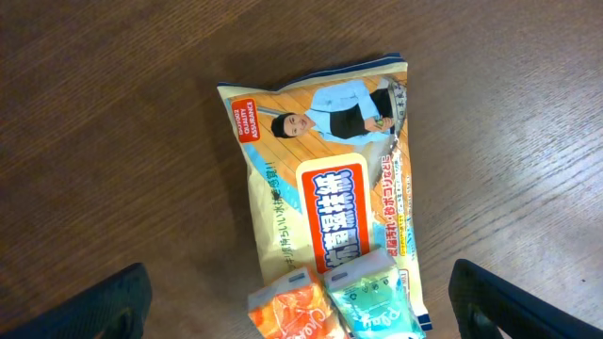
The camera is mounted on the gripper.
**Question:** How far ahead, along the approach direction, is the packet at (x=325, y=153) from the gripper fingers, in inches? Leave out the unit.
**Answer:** 4.8

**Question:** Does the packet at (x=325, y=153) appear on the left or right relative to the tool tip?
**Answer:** right

